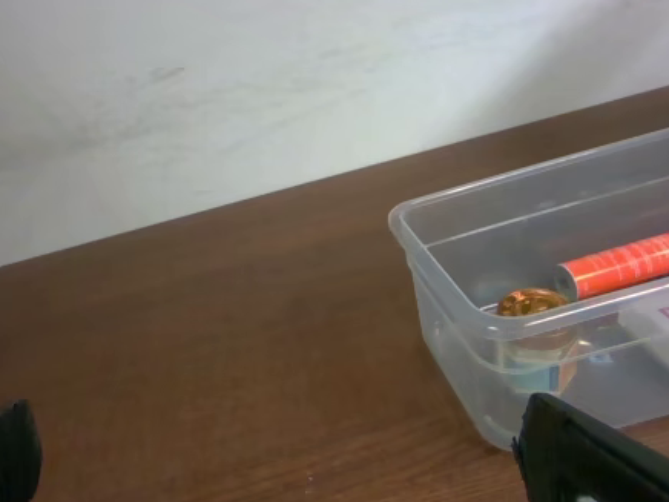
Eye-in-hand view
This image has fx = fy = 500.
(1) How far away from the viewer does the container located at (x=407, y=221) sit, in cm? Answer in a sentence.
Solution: It's about 31.9 cm away.
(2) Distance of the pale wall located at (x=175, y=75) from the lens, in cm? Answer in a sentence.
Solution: I'd say 53.4 cm.
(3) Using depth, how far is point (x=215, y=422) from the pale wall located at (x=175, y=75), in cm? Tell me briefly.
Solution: Somewhere around 38.5 cm.
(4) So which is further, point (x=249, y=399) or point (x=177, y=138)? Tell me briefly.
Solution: Looks like point (x=177, y=138).
